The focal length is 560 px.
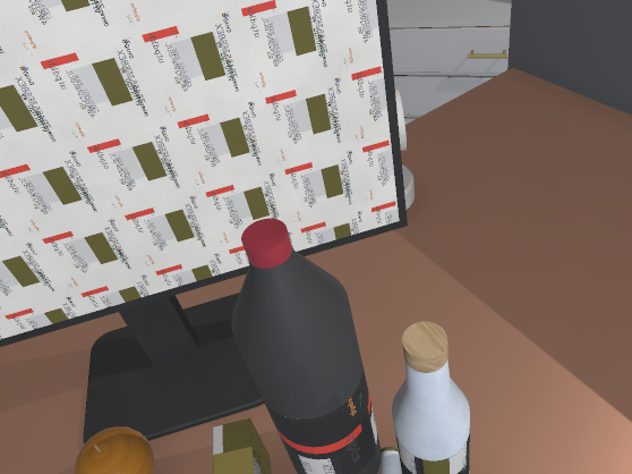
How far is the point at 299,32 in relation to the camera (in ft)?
1.458

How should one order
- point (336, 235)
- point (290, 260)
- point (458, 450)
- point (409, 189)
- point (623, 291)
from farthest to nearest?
point (409, 189) → point (623, 291) → point (336, 235) → point (458, 450) → point (290, 260)

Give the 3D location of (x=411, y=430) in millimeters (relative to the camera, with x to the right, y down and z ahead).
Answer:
(71, 144, 419)

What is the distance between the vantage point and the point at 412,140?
3.069ft

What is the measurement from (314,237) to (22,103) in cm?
29.2

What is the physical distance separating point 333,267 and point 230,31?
393 mm

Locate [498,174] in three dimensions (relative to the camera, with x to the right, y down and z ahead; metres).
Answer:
(0.274, -0.094, 0.835)

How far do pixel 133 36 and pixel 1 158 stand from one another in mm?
150

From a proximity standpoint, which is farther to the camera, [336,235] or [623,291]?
[623,291]

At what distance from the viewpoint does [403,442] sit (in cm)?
43.7

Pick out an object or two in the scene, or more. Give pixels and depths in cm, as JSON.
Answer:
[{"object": "monitor", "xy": [164, 154], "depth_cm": 48.8}, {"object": "bottle", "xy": [306, 363], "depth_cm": 38.4}]

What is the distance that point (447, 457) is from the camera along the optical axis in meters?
0.432

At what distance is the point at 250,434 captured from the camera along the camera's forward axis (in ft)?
1.691

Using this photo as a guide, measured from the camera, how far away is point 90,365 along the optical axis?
70.0 centimetres

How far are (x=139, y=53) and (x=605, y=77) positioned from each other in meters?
0.761

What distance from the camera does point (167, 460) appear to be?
23.62 inches

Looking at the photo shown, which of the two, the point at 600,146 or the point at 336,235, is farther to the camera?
the point at 600,146

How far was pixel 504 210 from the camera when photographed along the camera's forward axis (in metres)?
0.778
